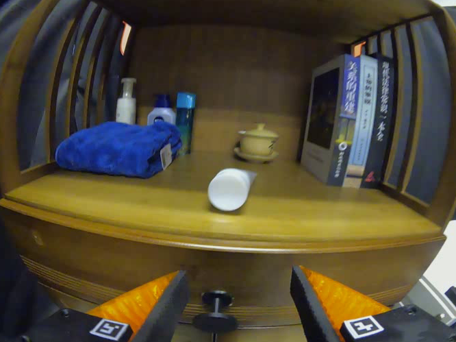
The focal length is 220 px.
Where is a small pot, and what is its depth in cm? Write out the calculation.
Pixel: (257, 138)
Edges: (240, 139), (276, 139)
Size in pixels = 276 - 240 = 36 px
Real size ≈ 7.3 cm
Depth = focal length × real size / size in pixels = 220 × 7.3 / 36 = 44.6 cm
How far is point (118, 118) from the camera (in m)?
0.428
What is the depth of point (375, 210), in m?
0.262
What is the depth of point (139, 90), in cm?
45.8
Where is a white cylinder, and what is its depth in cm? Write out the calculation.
Pixel: (233, 181)
Edges: (212, 181), (247, 195)
Size in pixels = √((247 - 212)² + (195 - 181)²) = 38 px
Real size ≈ 3.7 cm
Depth = focal length × real size / size in pixels = 220 × 3.7 / 38 = 21.4 cm
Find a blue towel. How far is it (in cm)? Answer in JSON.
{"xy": [114, 148], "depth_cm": 27.0}
